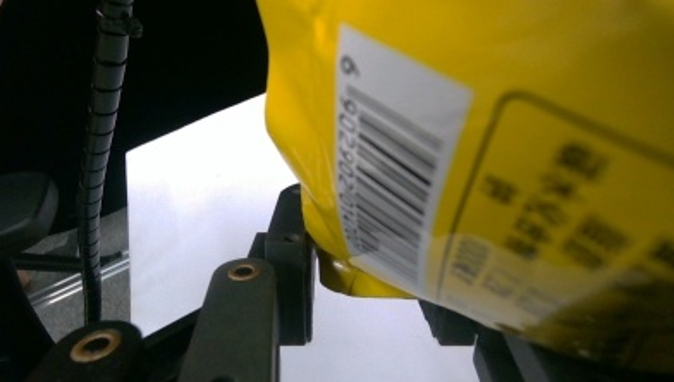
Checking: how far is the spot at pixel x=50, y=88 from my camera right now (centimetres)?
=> About 79.2 cm.
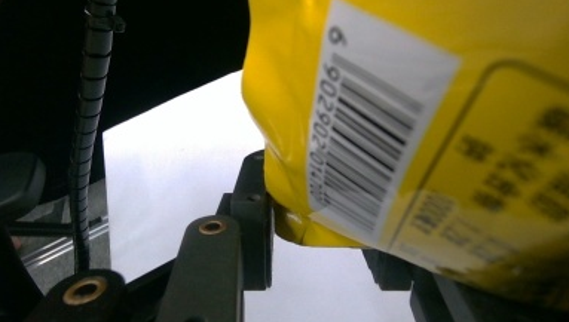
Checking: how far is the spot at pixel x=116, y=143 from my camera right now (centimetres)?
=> About 39.6 cm.
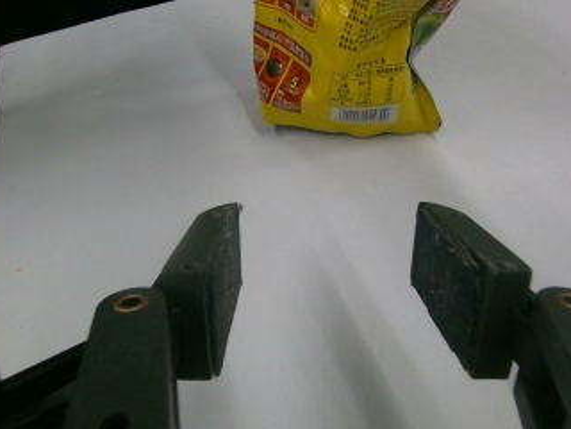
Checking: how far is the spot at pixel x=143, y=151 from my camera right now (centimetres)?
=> About 23.4 cm.
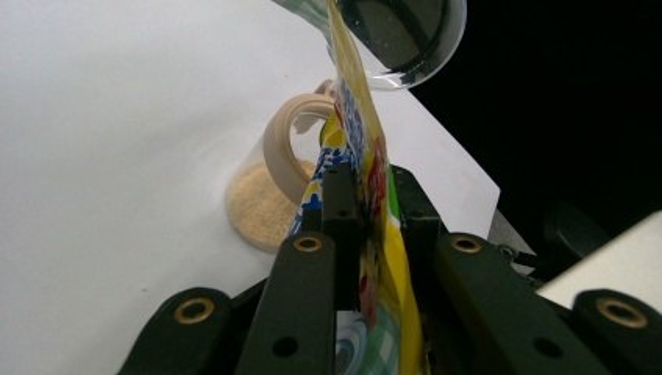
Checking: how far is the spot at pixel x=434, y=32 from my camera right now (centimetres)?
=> About 20.3 cm.
